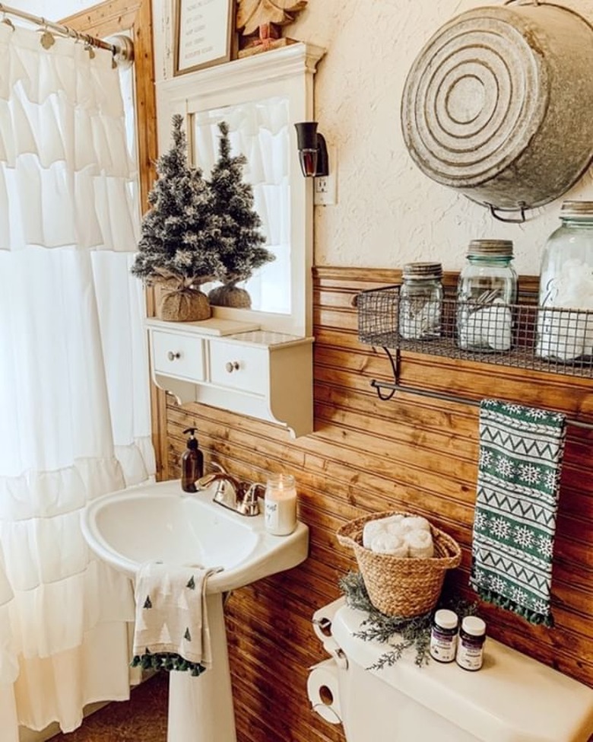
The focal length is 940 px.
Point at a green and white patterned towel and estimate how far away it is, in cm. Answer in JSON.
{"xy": [517, 507], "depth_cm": 181.6}
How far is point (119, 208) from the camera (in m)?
2.554
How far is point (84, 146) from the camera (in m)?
2.450
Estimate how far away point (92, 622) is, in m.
2.653
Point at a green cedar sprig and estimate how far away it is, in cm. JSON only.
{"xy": [397, 624], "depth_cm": 195.0}
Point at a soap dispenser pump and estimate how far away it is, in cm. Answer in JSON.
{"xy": [191, 463], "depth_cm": 256.5}
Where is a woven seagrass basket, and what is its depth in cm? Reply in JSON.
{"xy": [401, 573], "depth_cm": 190.7}
